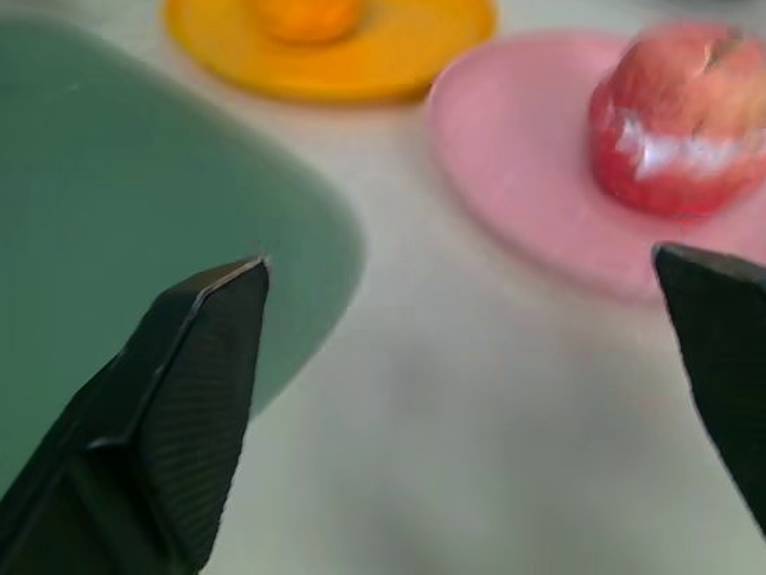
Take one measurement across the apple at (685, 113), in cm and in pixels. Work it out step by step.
Physical span ≈ 8.0 cm
Endpoints: (685, 24), (685, 217)
Span in pixels = 217 - 24 = 193 px
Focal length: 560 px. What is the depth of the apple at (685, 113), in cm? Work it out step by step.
Distance = focal length × physical span / span in pixels = 560 × 8.0 / 193 = 23.2 cm
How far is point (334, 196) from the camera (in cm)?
24.1
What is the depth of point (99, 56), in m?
0.307
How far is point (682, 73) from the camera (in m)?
0.215
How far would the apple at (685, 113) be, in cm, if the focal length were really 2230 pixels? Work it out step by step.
Distance = focal length × physical span / span in pixels = 2230 × 8.0 / 193 = 92.4 cm
